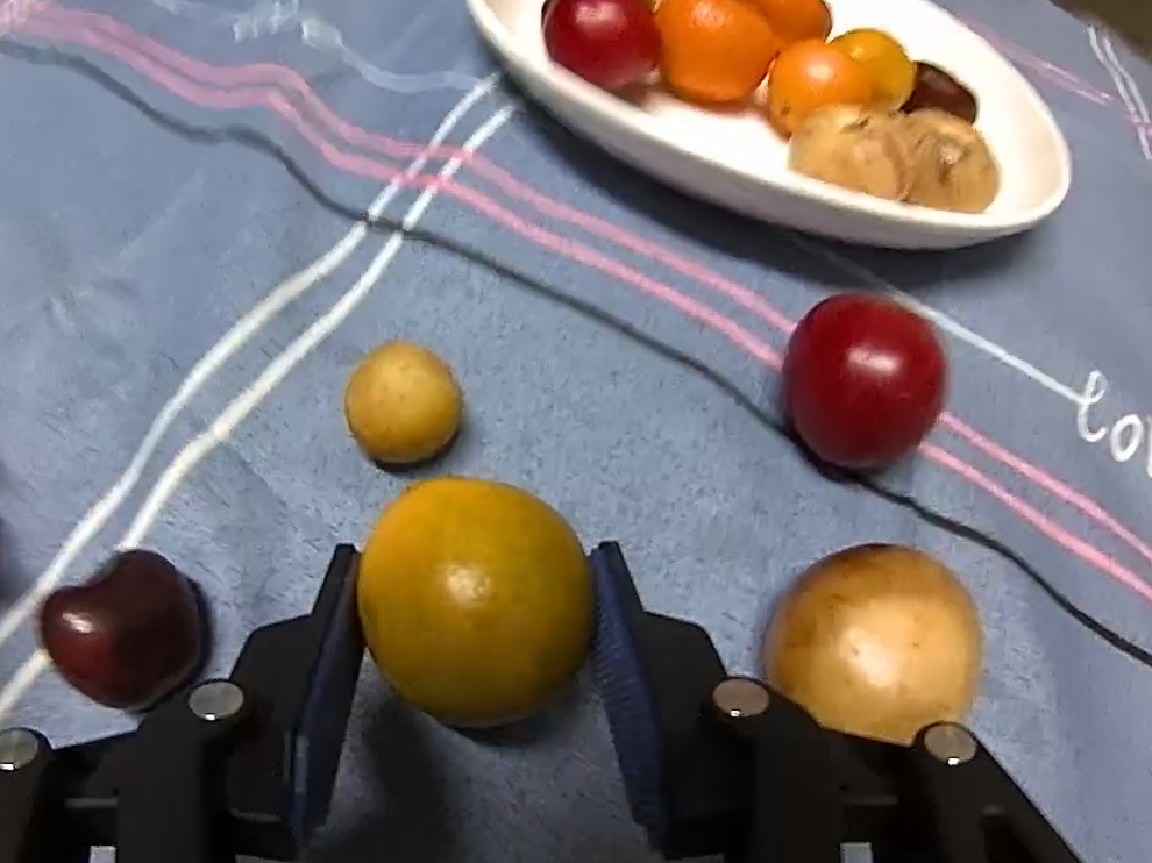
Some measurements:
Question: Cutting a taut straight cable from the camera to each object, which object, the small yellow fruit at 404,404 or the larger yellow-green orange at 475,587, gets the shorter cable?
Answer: the larger yellow-green orange

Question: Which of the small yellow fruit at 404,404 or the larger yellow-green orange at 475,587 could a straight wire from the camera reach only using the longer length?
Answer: the small yellow fruit

